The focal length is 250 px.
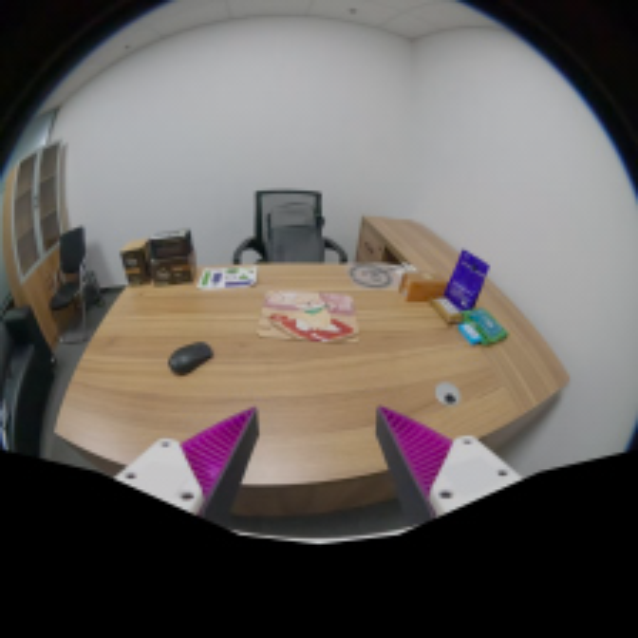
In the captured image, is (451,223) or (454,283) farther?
(451,223)

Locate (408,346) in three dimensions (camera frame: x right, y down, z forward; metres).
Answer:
(0.232, 0.074, 0.618)

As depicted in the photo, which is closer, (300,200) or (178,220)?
(300,200)

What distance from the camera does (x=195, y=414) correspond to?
40.3 cm

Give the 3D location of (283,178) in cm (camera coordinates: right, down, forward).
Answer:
(-26.5, -103.2, 162.5)

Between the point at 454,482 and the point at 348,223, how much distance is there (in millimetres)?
2036

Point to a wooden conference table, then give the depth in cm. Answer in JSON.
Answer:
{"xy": [172, 414], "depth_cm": 39.2}

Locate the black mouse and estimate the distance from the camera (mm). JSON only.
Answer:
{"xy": [189, 357], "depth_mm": 477}

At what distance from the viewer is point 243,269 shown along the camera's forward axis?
83.8cm

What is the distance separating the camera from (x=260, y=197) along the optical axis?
1385 mm

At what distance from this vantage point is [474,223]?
1.14 m

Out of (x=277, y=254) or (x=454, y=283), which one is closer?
(x=454, y=283)

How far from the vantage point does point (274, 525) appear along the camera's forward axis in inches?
29.28

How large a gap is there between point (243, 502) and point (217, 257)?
184.9cm

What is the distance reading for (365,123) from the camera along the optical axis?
4.643 feet

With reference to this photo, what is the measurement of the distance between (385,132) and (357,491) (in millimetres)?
2130

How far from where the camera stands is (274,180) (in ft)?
5.34

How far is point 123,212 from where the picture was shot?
145.4 centimetres

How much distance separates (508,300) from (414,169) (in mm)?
1324
